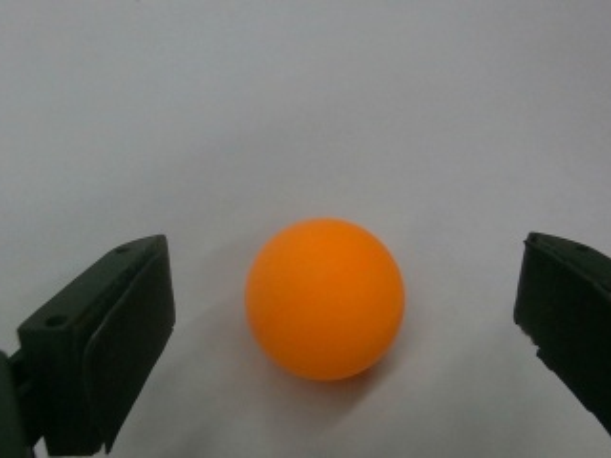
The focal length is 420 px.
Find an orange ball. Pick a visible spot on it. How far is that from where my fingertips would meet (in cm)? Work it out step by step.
Where the fingertips would meet: at (339, 256), depth ≈ 11.4 cm
Orange ball: at (325, 291), depth ≈ 9.1 cm
Ahead = object depth - fingertip depth = 9.1 - 11.4 = -2.3 cm
Right of the fingertips ≈ -0.5 cm
Down from the fingertips ≈ 0.6 cm
Total distance = sqrt(ahead^2 + right^2 + down^2) = sqrt((-2.3)^2 + (-0.5)^2 + 0.6^2) = 2.4 cm
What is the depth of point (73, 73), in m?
0.17
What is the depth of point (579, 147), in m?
0.19
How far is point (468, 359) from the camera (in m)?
0.12
